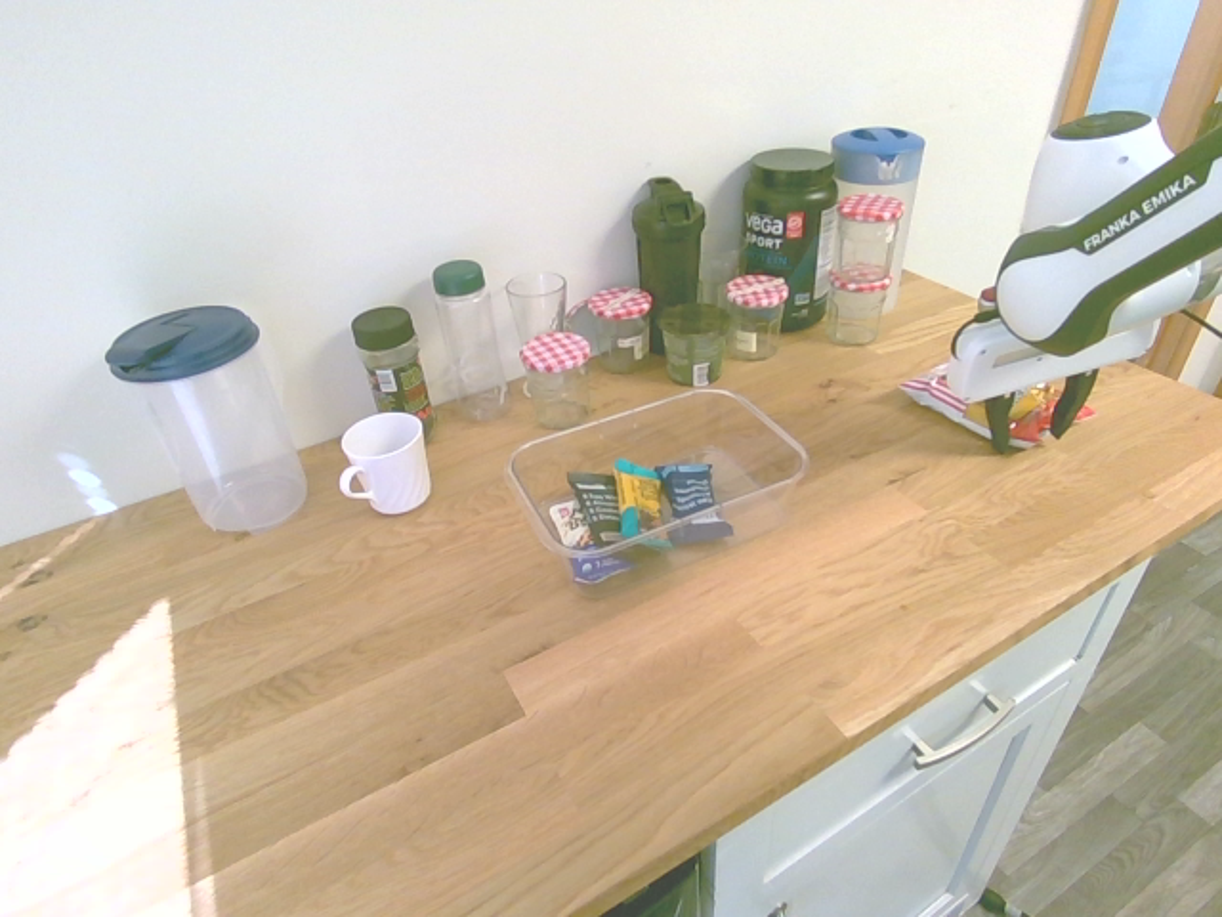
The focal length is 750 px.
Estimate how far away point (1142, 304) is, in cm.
54.0
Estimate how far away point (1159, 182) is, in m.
0.45
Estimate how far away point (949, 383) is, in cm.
75.5
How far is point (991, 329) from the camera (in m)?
0.71
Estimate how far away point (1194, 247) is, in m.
0.45
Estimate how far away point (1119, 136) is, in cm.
57.0
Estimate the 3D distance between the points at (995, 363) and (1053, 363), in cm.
6.0
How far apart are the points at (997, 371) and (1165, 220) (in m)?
0.28
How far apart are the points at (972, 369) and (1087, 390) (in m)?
0.15
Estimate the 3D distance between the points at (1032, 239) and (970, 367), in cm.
18.3
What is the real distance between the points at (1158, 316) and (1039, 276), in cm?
9.7
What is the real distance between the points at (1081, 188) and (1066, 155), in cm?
2.8
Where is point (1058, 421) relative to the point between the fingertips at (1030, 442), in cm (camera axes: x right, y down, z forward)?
2.8, -2.3, -0.6
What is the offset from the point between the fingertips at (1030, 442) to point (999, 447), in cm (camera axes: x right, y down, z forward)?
-4.2, 0.7, -1.7
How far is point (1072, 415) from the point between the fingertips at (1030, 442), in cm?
5.0
